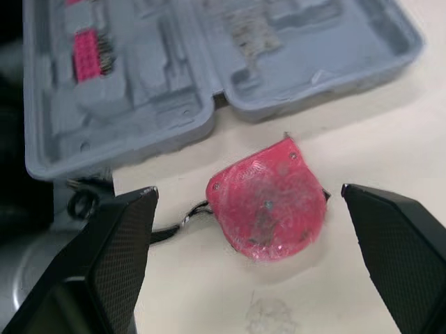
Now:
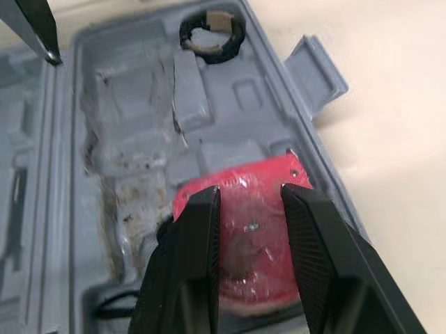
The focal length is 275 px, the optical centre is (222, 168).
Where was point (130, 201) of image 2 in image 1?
[242, 35]
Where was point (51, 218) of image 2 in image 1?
[193, 42]
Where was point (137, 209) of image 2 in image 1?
[248, 38]
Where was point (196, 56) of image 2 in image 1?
out of view
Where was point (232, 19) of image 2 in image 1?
out of view
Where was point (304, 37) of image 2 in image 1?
out of view
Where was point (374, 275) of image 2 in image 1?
on the gripper
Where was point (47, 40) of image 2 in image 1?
out of view
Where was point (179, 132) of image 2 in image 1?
out of view
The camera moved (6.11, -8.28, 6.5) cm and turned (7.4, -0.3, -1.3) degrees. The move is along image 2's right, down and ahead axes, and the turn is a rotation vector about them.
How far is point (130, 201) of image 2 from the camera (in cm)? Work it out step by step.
Match in image 1: (242, 35)
Lens distortion: small
Corrected for the turn = (242, 35) rotated by (-7.4, 0.3, 1.3) degrees = (245, 77)
Disparity in y = 77 - 201 = -124 px
Pixels from centre = 77 - 168 = -91 px
Depth = (focal length · move down - pixels from centre · move ahead) / disparity = (275 · (-8.28) - (-91) · 6.5) / (-124) = (-2277 - (-591.5)) / (-124) = -1685.5 / (-124) = 13.6 cm
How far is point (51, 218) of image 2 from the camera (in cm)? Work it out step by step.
Match in image 1: (193, 42)
Lens distortion: small
Corrected for the turn = (193, 42) rotated by (-7.4, 0.3, 1.3) degrees = (198, 82)
Disparity in x = 198 - 51 = 147 px
Pixels from centre = 198 - 222 = -24 px
Depth = (focal length · move right - pixels from centre · move ahead) / disparity = (275 · 6.11 - (-24) · 6.5) / 147 = (1680.25 - (-156)) / 147 = 1836.25 / 147 = 12.5 cm
